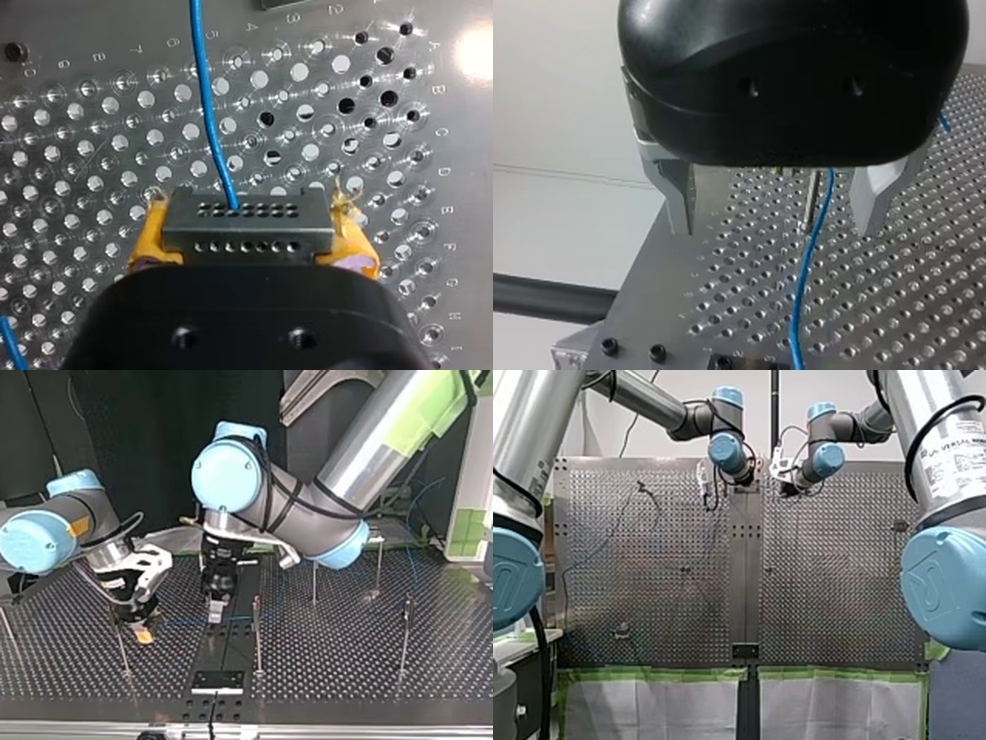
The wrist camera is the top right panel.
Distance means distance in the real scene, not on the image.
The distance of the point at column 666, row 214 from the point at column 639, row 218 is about 1.12m.
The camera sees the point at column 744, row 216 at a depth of 0.42m.
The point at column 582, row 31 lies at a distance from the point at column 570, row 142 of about 0.39m.
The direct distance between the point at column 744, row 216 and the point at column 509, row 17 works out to 1.26m.
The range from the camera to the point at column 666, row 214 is 0.41m.
